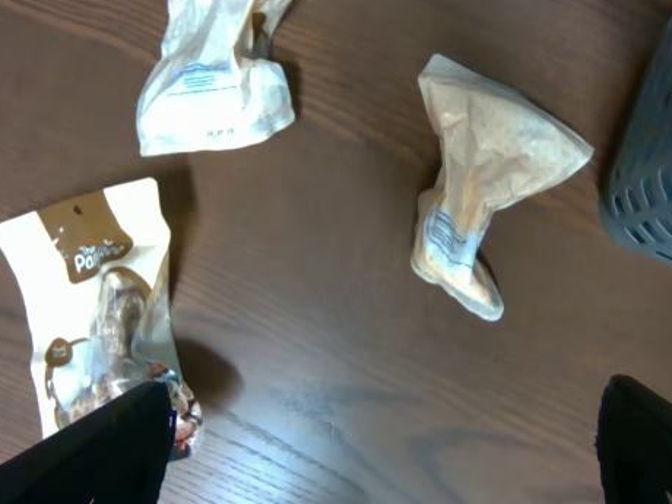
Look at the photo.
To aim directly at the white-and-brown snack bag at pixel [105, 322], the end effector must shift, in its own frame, down.
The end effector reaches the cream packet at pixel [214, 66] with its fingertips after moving 0.11 metres left, 0.03 metres up and 0.31 metres forward.
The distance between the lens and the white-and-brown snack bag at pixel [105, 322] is 0.35 metres.
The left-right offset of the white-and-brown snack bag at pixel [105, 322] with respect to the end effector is 0.18 metres left.
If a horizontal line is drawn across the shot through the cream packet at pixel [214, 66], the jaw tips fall below it.
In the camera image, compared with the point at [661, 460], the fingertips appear higher.
